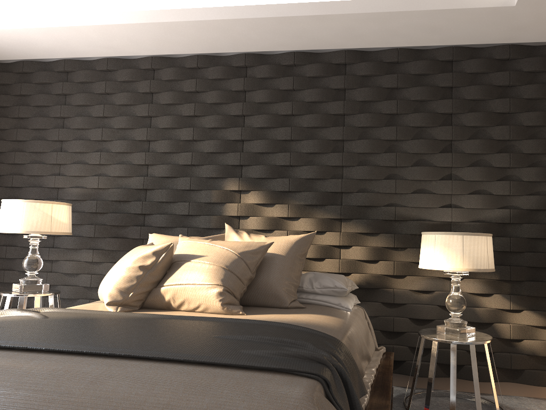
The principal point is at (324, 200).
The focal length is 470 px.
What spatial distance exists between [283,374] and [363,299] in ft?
6.29

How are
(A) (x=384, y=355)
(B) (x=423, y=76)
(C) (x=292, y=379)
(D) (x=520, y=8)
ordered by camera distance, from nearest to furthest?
(C) (x=292, y=379) → (D) (x=520, y=8) → (A) (x=384, y=355) → (B) (x=423, y=76)

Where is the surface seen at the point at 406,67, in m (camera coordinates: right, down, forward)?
(0.62, -1.00, 3.54)

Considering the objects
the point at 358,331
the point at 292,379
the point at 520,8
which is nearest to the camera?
the point at 292,379

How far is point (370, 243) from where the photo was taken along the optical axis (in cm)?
346

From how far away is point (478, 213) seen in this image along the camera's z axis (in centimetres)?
336

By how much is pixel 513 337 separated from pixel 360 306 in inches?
41.9

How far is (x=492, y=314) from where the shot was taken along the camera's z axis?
3.26 metres

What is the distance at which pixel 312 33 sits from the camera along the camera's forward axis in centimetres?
336

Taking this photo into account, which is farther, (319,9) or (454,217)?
(454,217)

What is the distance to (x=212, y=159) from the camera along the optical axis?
12.2 ft

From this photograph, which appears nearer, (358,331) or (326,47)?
(358,331)

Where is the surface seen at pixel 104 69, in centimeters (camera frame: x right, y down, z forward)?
(-183, -109, 392)

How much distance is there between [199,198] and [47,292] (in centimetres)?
123

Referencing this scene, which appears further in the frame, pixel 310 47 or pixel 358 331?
pixel 310 47

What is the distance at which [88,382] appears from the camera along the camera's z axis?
1478 millimetres

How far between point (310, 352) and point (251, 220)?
1.96 metres

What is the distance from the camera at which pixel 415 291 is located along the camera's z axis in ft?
11.1

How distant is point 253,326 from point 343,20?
2.10m

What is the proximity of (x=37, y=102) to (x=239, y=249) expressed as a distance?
258 cm

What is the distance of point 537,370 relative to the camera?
3.19 metres

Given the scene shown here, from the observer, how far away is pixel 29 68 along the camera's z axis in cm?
404

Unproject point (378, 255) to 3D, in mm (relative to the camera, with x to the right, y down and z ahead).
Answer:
(396, 402, 3425)
